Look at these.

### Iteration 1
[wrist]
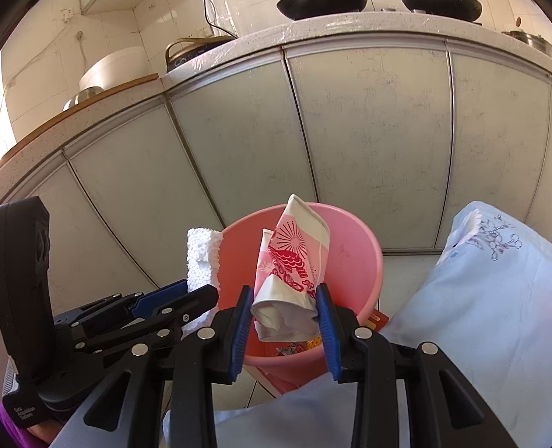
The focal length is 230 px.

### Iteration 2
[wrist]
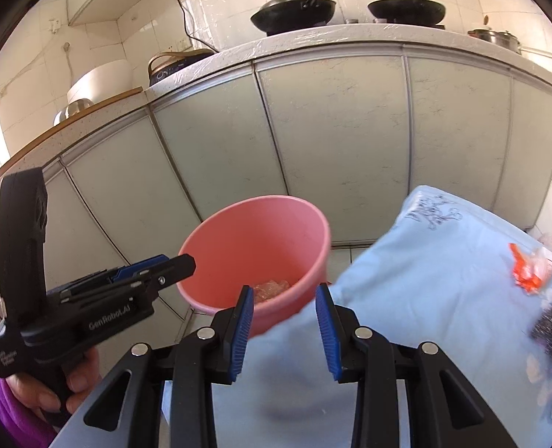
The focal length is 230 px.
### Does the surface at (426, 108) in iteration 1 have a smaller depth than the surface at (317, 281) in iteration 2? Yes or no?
no

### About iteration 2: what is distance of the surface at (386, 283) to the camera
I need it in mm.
about 209 mm

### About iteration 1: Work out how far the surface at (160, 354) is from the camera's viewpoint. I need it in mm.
about 71 mm

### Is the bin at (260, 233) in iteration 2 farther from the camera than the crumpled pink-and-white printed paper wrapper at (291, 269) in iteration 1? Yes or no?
yes

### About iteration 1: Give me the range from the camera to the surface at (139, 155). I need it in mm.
about 501 mm

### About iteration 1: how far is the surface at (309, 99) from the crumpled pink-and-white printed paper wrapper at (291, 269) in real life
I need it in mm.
about 490 mm

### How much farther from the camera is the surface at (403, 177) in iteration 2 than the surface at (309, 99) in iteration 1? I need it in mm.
122 mm

